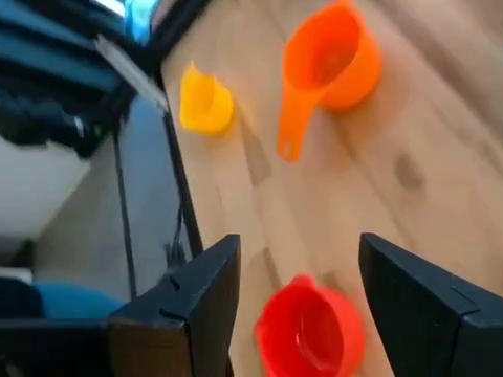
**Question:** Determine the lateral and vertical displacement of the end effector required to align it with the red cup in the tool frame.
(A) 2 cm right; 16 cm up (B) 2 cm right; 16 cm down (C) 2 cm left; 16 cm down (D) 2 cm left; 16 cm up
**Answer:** (B)

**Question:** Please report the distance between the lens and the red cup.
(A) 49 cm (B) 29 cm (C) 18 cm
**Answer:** (B)

